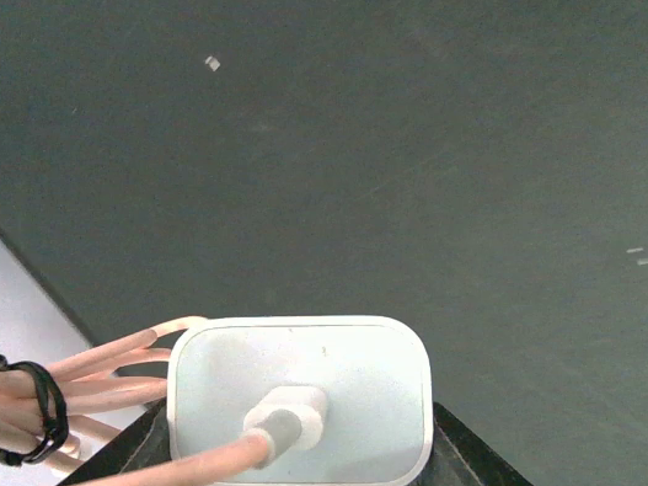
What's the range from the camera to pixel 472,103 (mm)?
178mm
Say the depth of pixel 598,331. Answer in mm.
186mm
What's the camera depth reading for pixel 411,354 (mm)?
78mm
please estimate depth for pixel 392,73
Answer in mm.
185mm
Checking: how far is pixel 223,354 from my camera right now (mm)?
79mm
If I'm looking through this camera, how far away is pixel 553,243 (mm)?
182mm
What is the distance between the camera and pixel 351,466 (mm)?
77mm
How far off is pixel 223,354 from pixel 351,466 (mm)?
27mm
